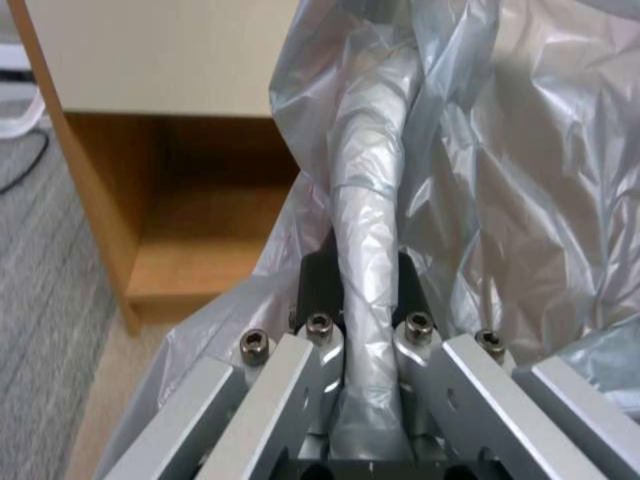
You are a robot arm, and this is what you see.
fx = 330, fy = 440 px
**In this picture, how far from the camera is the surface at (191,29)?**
27.8 cm

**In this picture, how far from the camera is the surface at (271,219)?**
56.1 cm

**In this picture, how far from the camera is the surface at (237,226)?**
54.2 cm

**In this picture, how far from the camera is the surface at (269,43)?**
29.4 cm

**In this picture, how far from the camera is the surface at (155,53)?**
28.4 cm

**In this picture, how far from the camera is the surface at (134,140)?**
47.6 cm

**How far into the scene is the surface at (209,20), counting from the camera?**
27.6 cm

